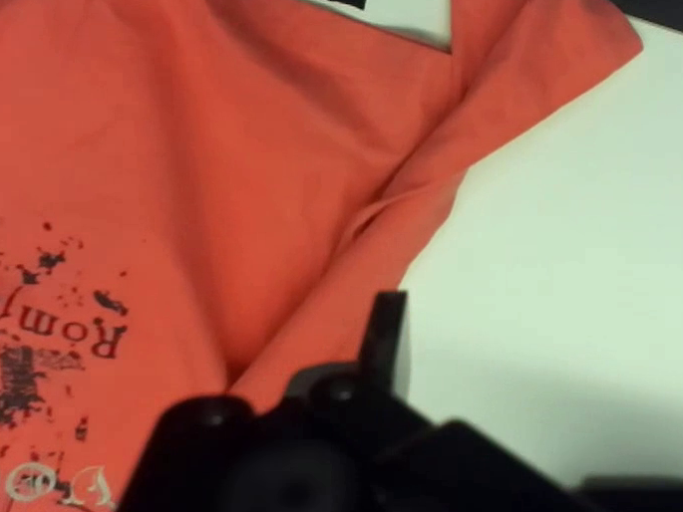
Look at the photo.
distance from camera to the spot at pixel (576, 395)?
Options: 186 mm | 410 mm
410 mm
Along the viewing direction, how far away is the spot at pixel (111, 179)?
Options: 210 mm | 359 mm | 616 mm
359 mm
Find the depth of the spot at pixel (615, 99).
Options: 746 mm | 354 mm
354 mm
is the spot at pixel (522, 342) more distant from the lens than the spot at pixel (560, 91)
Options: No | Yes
Yes
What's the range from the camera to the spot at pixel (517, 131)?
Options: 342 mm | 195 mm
342 mm
